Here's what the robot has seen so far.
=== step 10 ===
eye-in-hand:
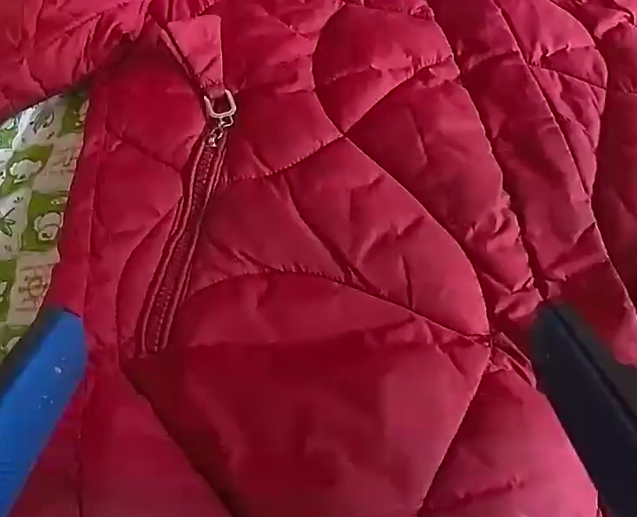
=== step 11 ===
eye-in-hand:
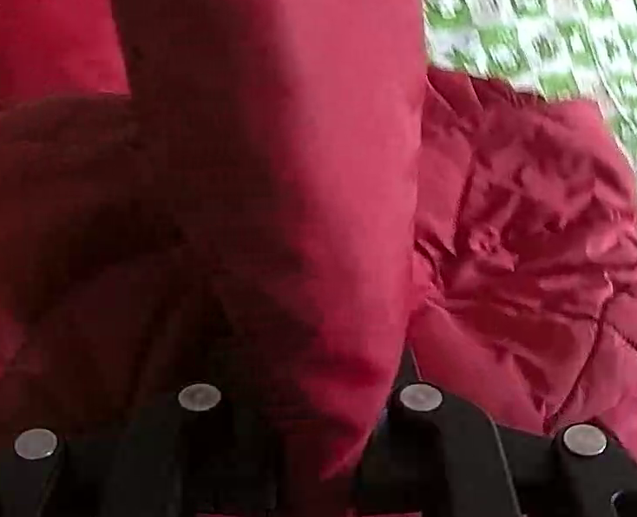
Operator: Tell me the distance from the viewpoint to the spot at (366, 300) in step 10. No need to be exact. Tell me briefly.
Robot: That's 25 cm.
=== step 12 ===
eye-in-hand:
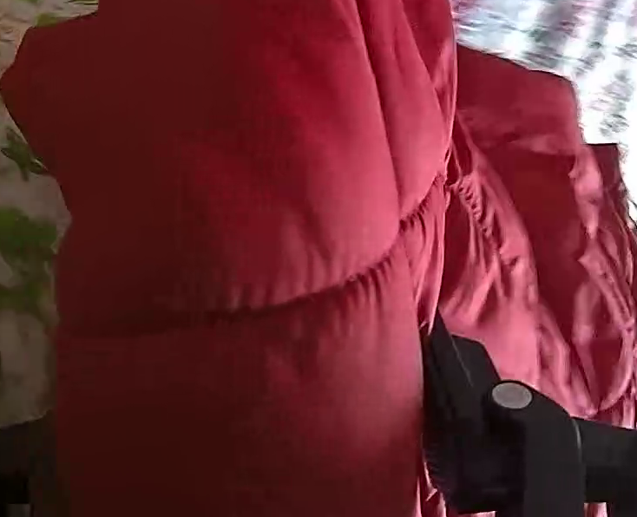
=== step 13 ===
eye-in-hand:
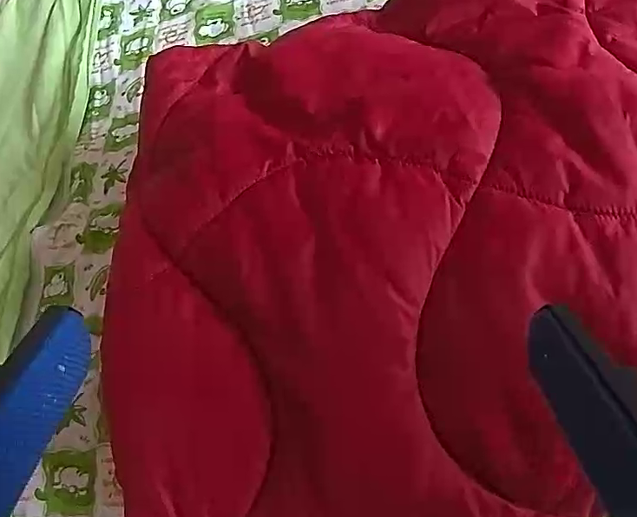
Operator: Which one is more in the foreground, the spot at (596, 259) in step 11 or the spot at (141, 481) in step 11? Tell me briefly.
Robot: Should be the spot at (141, 481) in step 11.
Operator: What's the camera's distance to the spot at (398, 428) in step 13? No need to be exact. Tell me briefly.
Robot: 19 cm.
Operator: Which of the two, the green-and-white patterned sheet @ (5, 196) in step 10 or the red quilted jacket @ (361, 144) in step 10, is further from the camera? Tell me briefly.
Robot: The green-and-white patterned sheet is deeper.
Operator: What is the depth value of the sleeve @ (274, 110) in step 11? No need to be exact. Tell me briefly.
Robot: That's 6 cm.
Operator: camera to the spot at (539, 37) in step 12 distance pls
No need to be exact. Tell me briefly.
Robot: That's 41 cm.
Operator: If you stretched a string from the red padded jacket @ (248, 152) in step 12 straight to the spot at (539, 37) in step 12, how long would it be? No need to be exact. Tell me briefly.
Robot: 42 cm or so.
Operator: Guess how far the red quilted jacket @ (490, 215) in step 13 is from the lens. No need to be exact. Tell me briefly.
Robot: 20 cm or so.
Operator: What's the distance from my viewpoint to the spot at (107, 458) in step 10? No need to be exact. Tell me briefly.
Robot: 20 cm from the camera.
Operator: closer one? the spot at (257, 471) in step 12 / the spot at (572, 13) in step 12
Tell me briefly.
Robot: The spot at (257, 471) in step 12 is closer to the camera.
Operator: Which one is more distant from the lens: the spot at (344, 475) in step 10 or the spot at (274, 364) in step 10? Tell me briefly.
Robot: I'd go with the spot at (274, 364) in step 10.
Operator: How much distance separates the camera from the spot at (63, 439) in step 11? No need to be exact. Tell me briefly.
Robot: Looks like 8 cm.
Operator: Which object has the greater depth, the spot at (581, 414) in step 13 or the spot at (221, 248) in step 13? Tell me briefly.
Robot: The spot at (221, 248) in step 13 is further.
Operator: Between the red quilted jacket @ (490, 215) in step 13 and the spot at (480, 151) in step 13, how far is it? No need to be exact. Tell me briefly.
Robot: That's roughly 3 cm.
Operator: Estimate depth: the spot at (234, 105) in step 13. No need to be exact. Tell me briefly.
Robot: That's 28 cm.
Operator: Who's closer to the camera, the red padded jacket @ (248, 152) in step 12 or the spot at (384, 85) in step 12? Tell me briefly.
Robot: The red padded jacket @ (248, 152) in step 12 is nearer the lens.
